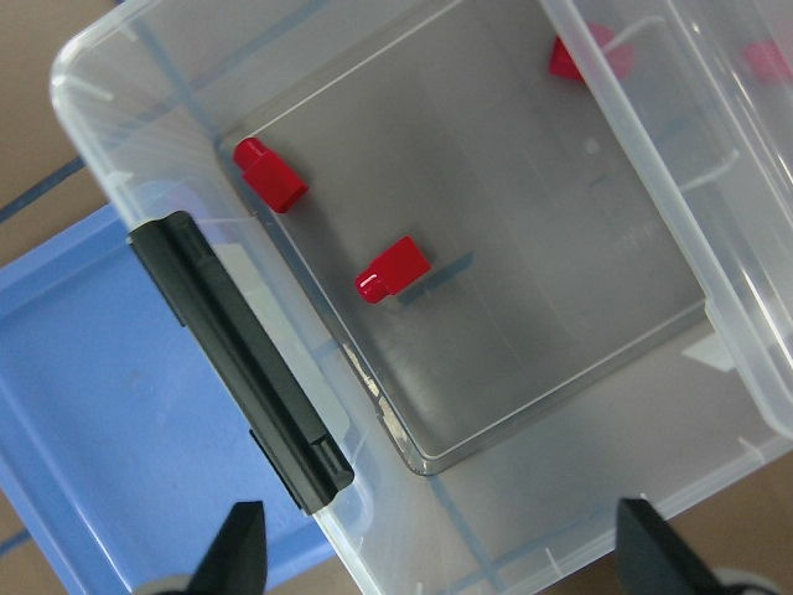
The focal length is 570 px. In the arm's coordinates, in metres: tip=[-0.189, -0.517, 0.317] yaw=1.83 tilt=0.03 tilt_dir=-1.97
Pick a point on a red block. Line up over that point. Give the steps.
Red block: pixel (274, 180)
Spot straight below the gripper: (424, 335)
Error right in the picture ≈ -0.114 m
Error up in the picture ≈ 0.125 m
Picture right, in the arm's axes = (cos(yaw), sin(yaw)) = (cos(1.83), sin(1.83)) = (-0.256, 0.967)
Picture up, in the arm's axes = (-sin(yaw), cos(yaw)) = (-0.967, -0.256)
Move = error right × picture right + error up × picture up = -0.114 × (-0.256, 0.967) + 0.125 × (-0.967, -0.256) = (-0.092, -0.142) m
Goal = tip + move = (-0.189, -0.517) + (-0.092, -0.142) = (-0.281, -0.659) m
Length of the move = √((-0.092)² + (-0.142)²) = 0.169 m
Lined up before moving (within 0.02 m)? 0.169 ≥ 0.02, so no
